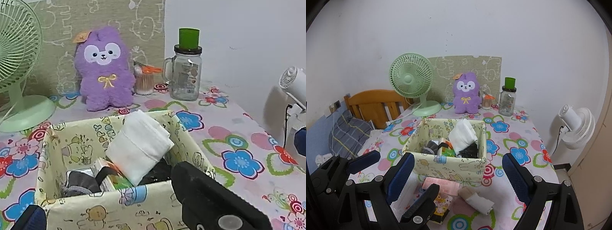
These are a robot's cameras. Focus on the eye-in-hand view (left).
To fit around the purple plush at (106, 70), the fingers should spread 5.0 inches.
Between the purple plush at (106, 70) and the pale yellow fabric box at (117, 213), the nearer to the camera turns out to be the pale yellow fabric box.
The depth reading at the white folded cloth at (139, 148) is 12.8 inches.
